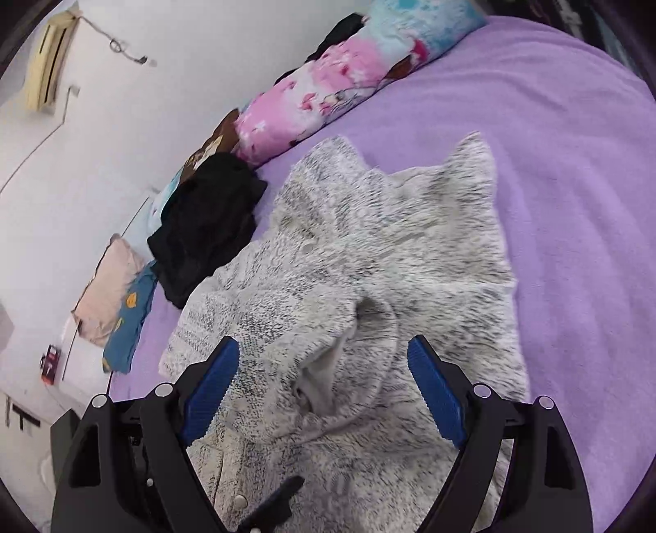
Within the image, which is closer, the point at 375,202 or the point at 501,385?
the point at 501,385

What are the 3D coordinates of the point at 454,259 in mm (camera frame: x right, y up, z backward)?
(87, 10, -152)

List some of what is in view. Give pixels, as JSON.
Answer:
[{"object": "purple bed sheet", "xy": [574, 185]}]

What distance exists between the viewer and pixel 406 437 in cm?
13.0

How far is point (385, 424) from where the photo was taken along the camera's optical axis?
0.478ft

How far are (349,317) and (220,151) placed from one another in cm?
81.9

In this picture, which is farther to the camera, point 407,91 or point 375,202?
point 407,91

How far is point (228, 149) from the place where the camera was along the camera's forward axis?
734mm

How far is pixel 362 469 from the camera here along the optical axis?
0.442 feet

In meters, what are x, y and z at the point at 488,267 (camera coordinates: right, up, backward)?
(0.101, 0.004, -0.131)

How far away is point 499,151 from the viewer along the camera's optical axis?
203mm

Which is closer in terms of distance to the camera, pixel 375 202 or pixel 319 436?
pixel 319 436

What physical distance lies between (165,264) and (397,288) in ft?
1.791

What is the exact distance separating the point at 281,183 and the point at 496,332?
573mm

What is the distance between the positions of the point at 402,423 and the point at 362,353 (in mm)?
59

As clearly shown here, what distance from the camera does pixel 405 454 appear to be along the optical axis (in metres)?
0.124

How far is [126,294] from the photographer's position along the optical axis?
3.544ft

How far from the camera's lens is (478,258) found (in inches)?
5.36
